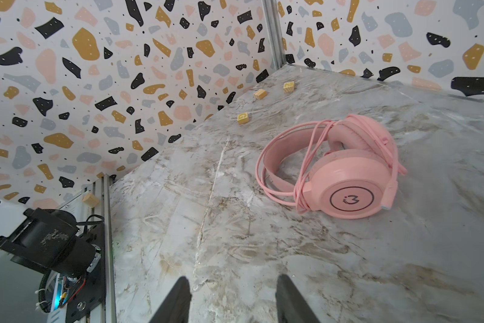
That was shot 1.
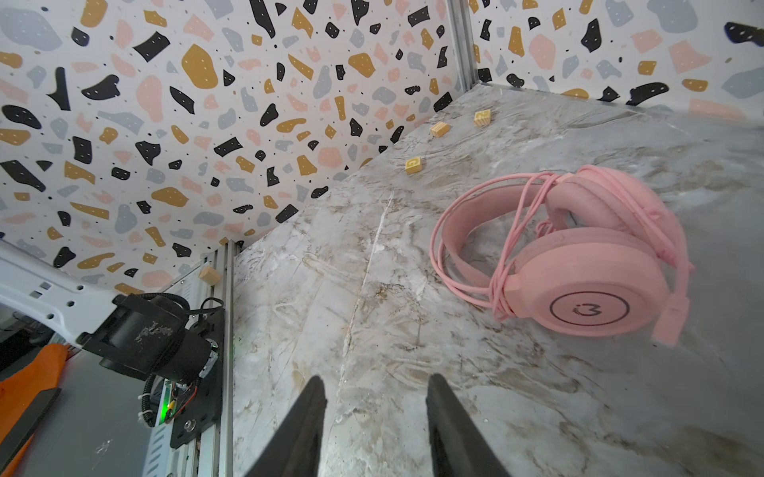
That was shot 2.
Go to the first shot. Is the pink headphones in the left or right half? right
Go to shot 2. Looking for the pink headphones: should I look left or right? right
